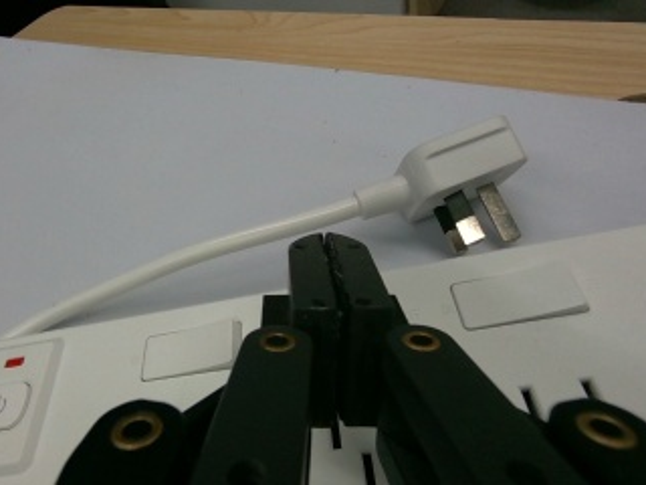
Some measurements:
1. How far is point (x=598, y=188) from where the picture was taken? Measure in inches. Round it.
6 in
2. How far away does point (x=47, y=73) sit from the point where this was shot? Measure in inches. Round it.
12 in
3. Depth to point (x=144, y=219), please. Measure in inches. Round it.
8 in
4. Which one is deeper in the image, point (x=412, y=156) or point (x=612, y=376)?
point (x=412, y=156)
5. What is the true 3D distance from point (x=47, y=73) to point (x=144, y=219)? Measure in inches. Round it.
8 in
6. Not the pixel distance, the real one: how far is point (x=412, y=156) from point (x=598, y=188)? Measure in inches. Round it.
3 in
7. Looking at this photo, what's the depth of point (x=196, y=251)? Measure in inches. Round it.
6 in
